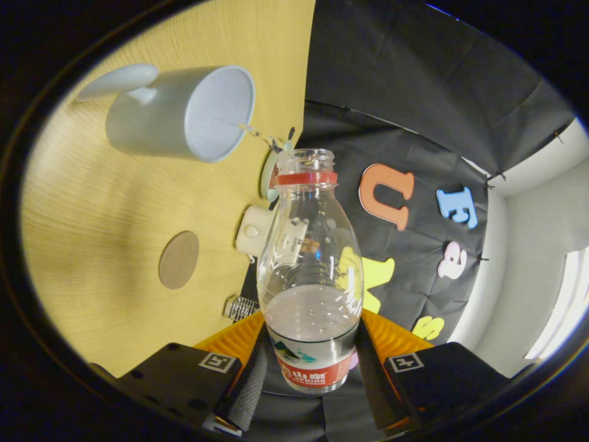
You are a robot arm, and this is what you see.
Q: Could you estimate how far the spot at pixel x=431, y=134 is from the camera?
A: Its depth is about 34 inches.
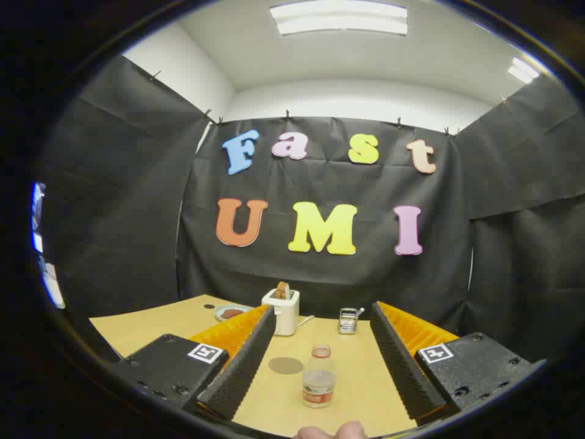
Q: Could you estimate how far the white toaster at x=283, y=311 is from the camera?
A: Its depth is about 24 inches.
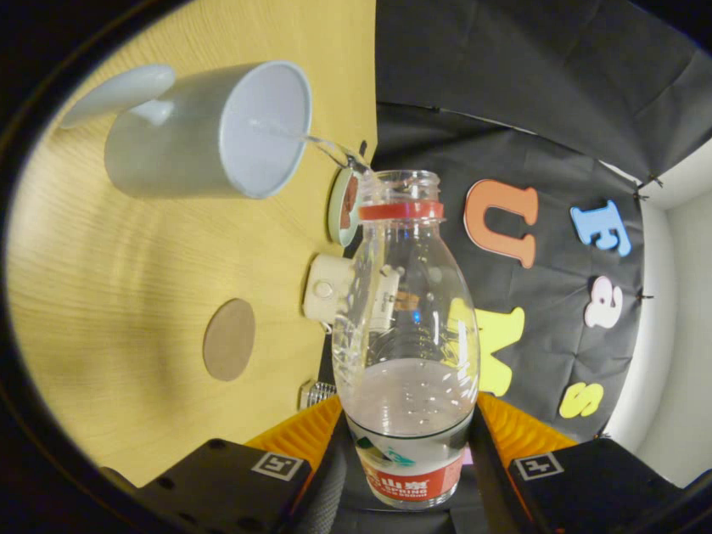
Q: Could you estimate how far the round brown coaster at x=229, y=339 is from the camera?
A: Its depth is about 12 inches.
